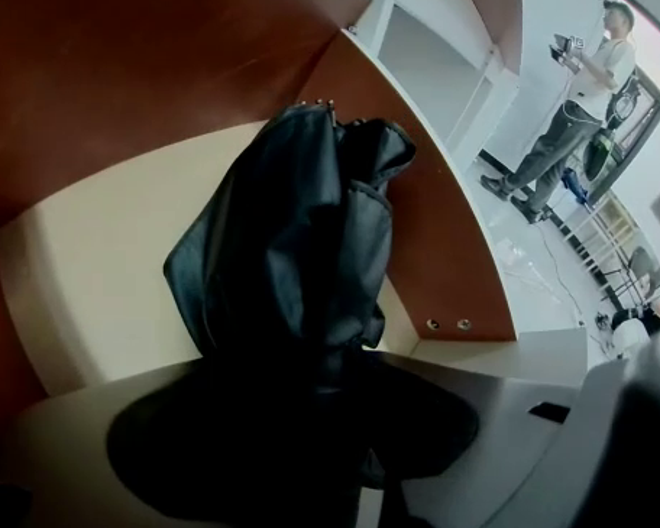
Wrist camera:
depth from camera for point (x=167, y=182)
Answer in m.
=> 0.116 m
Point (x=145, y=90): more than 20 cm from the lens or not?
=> no
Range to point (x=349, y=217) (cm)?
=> 7.9 cm
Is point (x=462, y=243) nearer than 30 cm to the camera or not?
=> yes
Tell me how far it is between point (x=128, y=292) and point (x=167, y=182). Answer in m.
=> 0.078 m
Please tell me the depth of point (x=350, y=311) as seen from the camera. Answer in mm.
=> 84 mm
